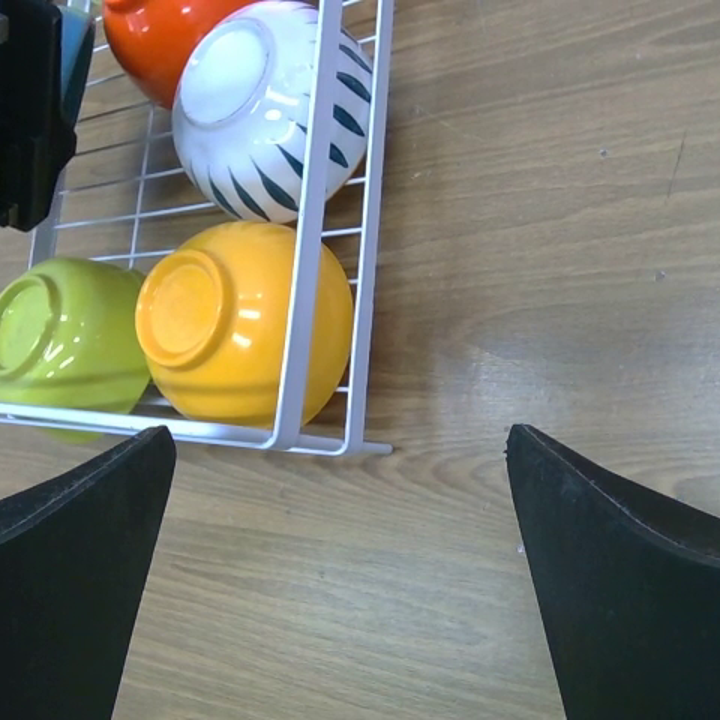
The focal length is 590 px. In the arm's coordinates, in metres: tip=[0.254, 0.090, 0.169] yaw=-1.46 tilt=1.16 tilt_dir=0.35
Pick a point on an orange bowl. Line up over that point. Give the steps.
Orange bowl: pixel (152, 33)
Going straight down, the gripper lands at: (504, 466)
Gap right in the picture ≈ -0.151 m
Gap up in the picture ≈ 0.235 m
Picture right, in the arm's axes = (cos(yaw), sin(yaw)) = (cos(-1.46), sin(-1.46)) = (0.111, -0.994)
Picture up, in the arm's axes = (-sin(yaw), cos(yaw)) = (0.994, 0.111)
Move = gap right * picture right + gap up * picture up = -0.151 * (0.111, -0.994) + 0.235 * (0.994, 0.111) = (0.217, 0.176) m
Goal = tip + move = (0.254, 0.090) + (0.217, 0.176) = (0.471, 0.266) m
Length of the move = sqrt(0.217^2 + 0.176^2) = 0.279 m
Lined up already (within 0.02 m)? 0.279 >= 0.02, so no
